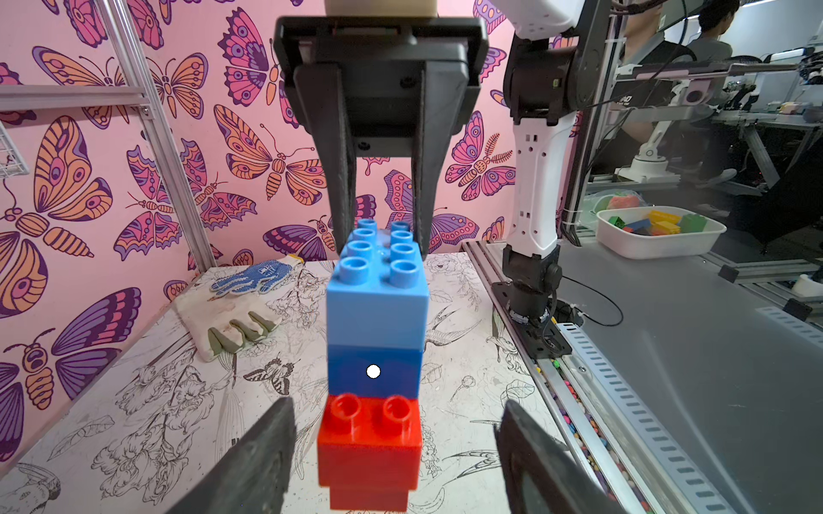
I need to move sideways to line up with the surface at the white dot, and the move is 0.008 m left.
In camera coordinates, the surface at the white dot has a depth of 0.092 m.
